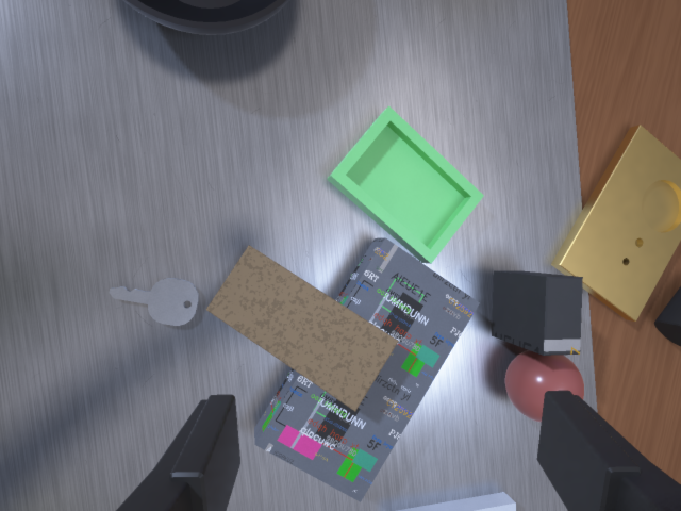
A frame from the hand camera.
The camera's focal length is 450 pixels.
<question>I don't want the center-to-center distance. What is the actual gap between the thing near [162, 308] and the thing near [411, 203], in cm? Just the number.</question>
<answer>9.4</answer>
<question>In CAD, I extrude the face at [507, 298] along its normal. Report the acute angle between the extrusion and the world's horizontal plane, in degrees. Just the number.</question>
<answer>0</answer>
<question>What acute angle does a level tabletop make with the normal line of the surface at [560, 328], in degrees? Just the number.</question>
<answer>90</answer>
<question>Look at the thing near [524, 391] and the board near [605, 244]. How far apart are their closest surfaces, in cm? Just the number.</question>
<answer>5.0</answer>
